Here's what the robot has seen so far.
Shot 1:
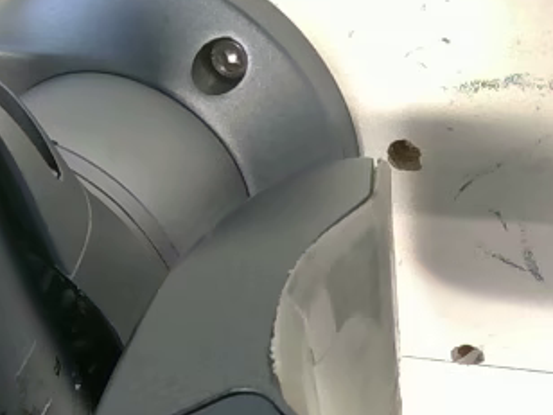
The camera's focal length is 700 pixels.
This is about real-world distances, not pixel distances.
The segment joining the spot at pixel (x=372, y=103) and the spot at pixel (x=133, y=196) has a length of 6.4 cm.
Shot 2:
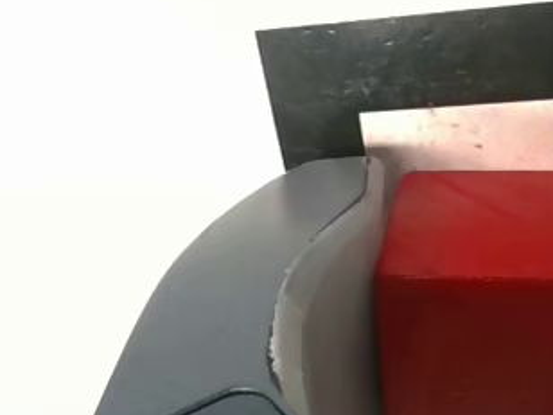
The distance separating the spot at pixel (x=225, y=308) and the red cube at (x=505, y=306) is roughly 4.6 cm.
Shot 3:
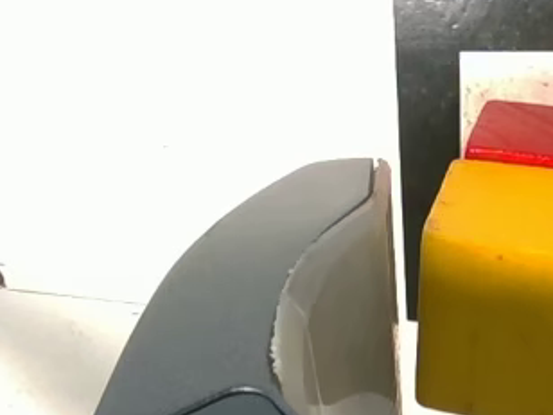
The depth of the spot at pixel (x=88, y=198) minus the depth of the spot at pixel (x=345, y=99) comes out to 5.1 cm.
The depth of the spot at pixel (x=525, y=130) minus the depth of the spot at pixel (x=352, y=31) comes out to -3.2 cm.
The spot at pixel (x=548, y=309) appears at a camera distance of 11.6 cm.
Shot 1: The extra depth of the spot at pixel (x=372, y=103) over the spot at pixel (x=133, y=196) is 2.7 cm.
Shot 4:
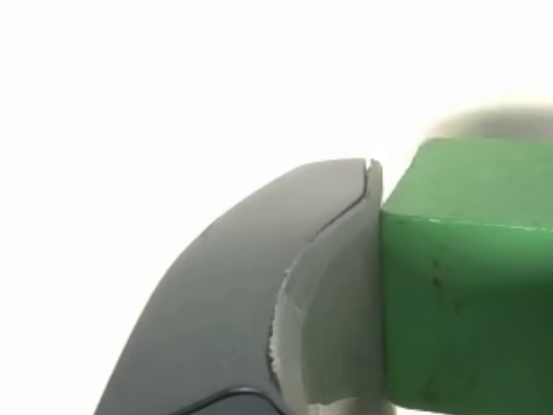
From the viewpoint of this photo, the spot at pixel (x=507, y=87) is 18.4 cm away.
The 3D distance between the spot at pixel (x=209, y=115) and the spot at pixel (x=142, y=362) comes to 14.5 cm.
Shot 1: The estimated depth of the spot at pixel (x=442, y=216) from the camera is 18.6 cm.
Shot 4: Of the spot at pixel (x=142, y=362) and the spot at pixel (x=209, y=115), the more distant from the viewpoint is the spot at pixel (x=209, y=115).
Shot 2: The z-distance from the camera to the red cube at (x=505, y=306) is 10.7 cm.
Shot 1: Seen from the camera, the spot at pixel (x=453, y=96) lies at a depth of 16.5 cm.
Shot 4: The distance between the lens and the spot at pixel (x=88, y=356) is 27.9 cm.
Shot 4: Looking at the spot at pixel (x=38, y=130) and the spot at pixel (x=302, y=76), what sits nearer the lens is the spot at pixel (x=302, y=76).
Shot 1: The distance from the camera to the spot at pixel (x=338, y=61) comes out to 17.2 cm.
